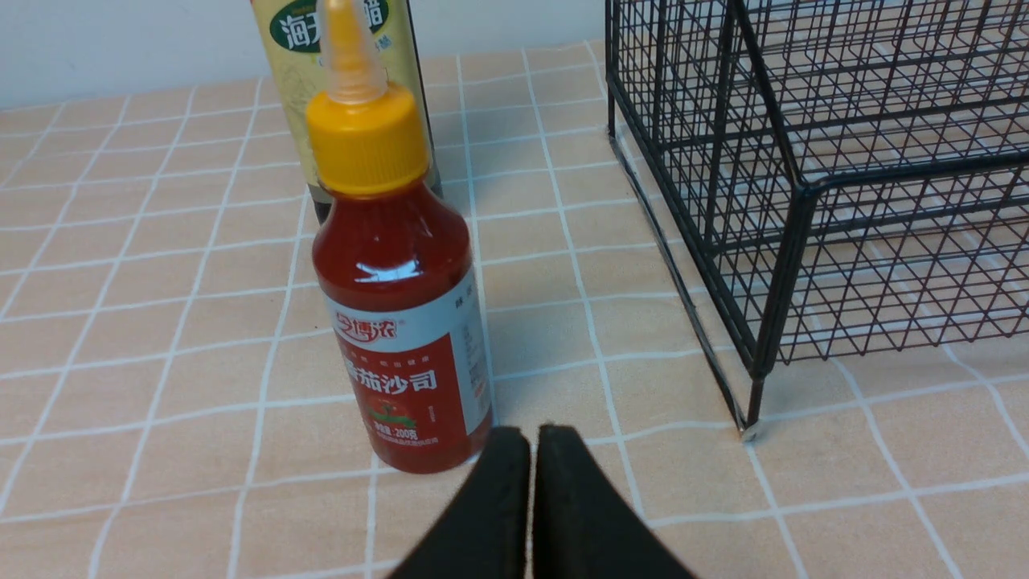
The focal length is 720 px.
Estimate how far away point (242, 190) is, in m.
0.425
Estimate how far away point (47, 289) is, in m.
0.369
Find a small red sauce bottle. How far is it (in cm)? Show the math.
Pixel: (391, 256)
Edges: (313, 256), (455, 212)
Size in the image = √((455 − 313)² + (256 − 212)²) = 149 px
Actual size ≈ 4.4 cm
Distance from the camera = focal length × actual size ÷ size in the image = 720 × 4.4 ÷ 149 = 21.3 cm
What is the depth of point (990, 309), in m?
0.323
